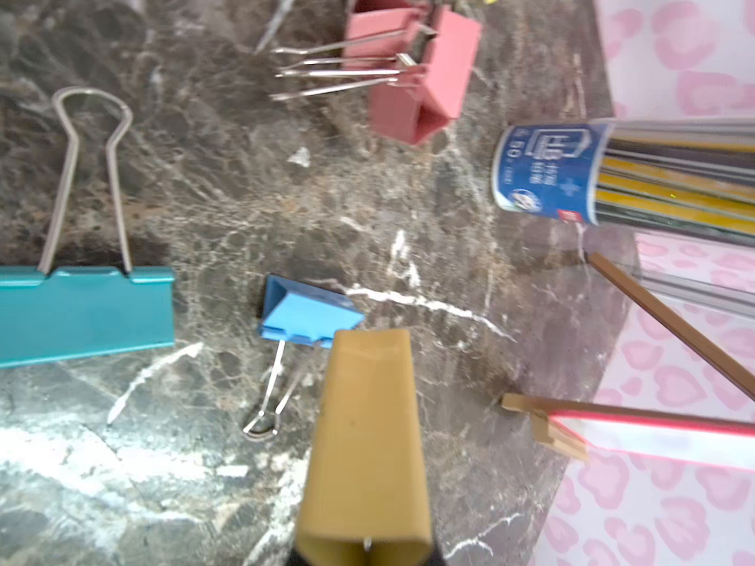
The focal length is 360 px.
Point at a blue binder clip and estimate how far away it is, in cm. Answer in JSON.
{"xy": [71, 313], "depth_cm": 11.3}
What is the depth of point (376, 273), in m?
0.220
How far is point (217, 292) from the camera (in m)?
0.158
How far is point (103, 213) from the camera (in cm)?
12.6
